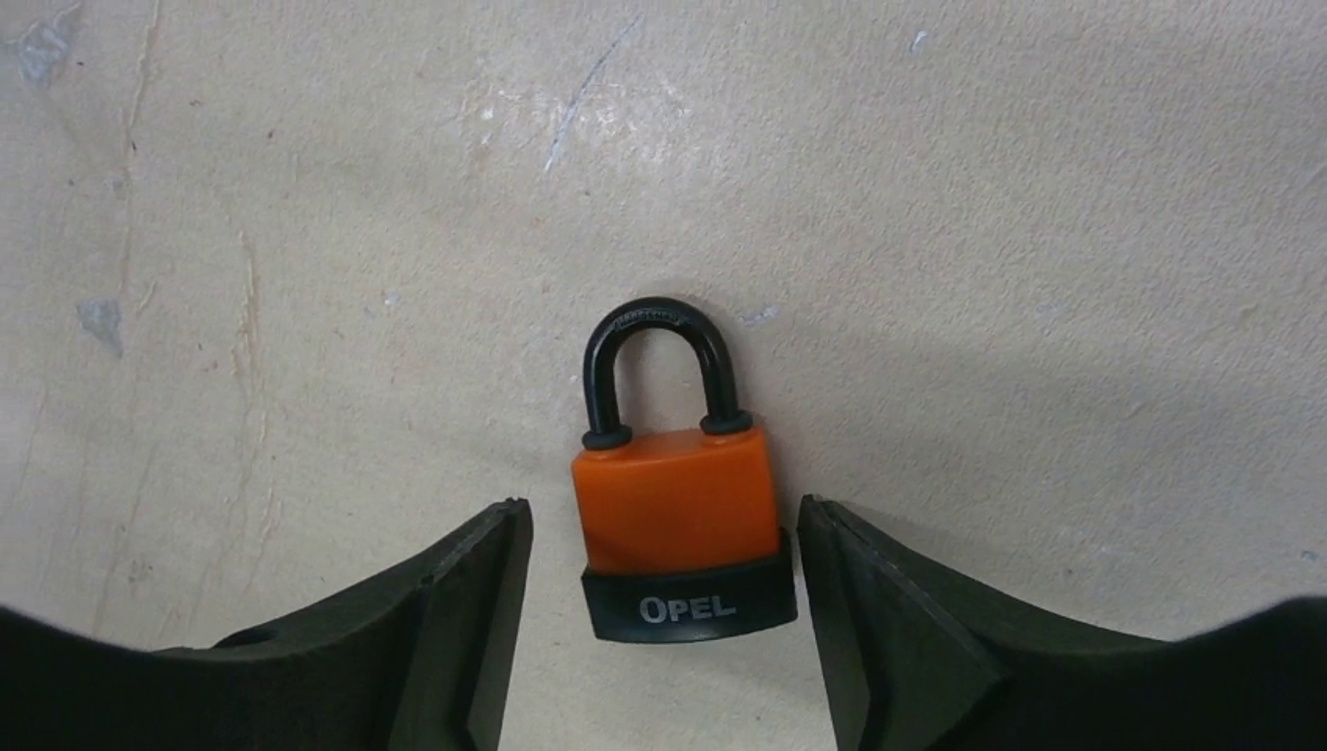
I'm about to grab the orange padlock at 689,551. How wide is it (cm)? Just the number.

4.1

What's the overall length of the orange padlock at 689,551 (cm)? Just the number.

7.2

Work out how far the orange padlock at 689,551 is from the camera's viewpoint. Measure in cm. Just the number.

14.3

